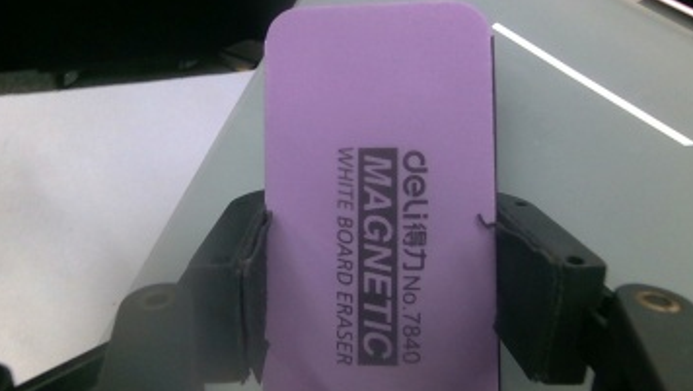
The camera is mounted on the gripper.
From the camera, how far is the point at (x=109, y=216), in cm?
I'd say 33.1 centimeters.
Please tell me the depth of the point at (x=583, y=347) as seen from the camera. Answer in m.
I'd say 0.073 meters.
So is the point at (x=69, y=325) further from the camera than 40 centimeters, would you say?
No
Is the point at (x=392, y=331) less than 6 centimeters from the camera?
No
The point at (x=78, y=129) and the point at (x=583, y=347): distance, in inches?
Close to 17.1 inches.
